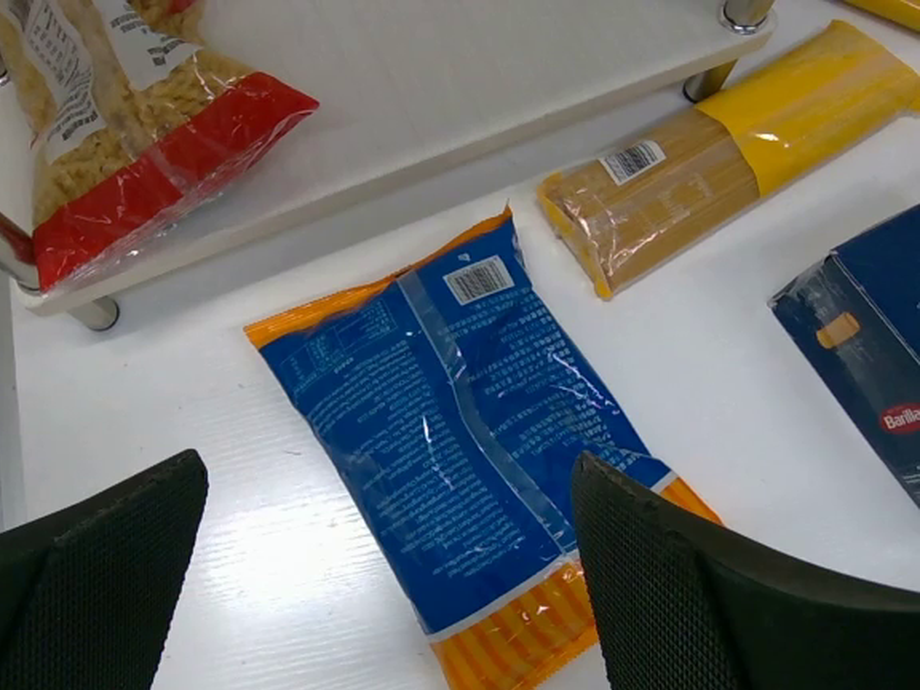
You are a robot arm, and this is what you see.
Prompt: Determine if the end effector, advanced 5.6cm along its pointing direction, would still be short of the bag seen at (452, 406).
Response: yes

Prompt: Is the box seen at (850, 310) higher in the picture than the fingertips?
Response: yes

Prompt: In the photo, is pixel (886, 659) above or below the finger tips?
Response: below

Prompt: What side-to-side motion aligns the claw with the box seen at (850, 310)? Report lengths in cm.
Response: 25.5cm to the right

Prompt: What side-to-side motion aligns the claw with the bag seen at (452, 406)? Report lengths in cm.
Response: 2.9cm to the right

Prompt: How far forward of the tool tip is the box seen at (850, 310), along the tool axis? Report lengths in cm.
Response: 17.8cm

